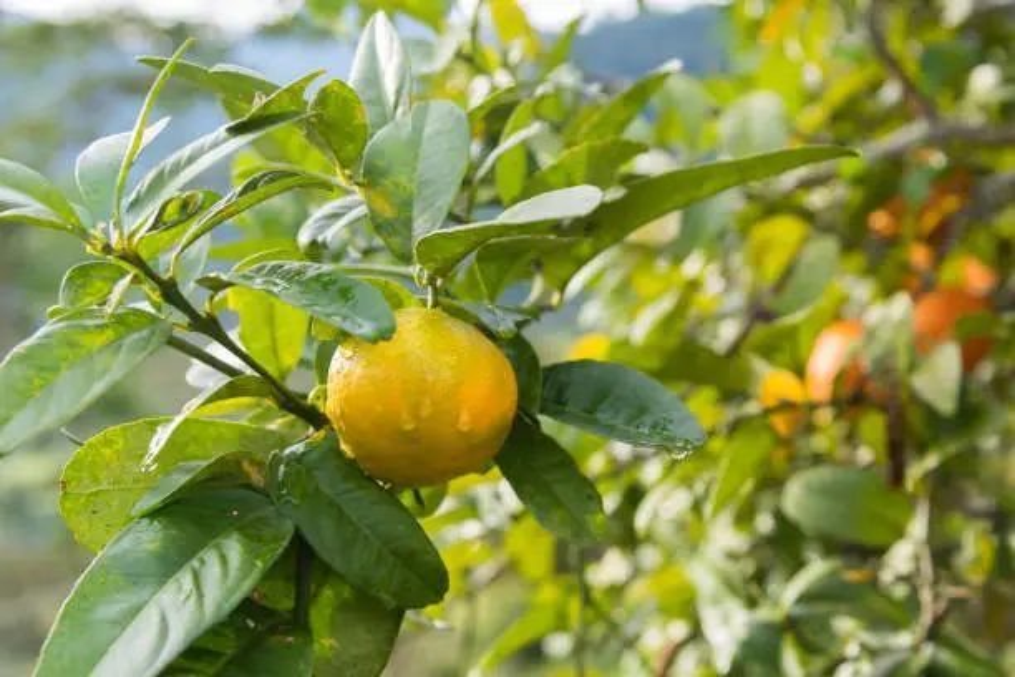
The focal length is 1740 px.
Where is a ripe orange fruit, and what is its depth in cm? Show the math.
Position in the image: (422, 400)
Opposite edges: (325, 409), (516, 390)
Apparent span = sqrt((516 - 325)^2 + (409 - 390)^2) = 192 px
Real span: about 6.3 cm
Depth = focal length * real span / apparent span = 1740 * 6.3 / 192 = 57.1 cm
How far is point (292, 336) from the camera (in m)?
0.644
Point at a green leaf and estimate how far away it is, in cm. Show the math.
Position in the image: (677, 196)
Opposite edges: (554, 263), (849, 150)
Apparent span = sqrt((849 - 554)^2 + (263 - 150)^2) = 316 px
Real span: about 11.8 cm
Depth = focal length * real span / apparent span = 1740 * 11.8 / 316 = 65.0 cm
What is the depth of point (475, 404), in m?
0.568
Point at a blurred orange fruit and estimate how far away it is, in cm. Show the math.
Position in the image: (946, 319)
Opposite edges: (917, 301), (987, 352)
Apparent span = sqrt((987 - 917)^2 + (352 - 301)^2) = 87 px
Real span: about 5.2 cm
Depth = focal length * real span / apparent span = 1740 * 5.2 / 87 = 104.0 cm
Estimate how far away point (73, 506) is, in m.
0.573
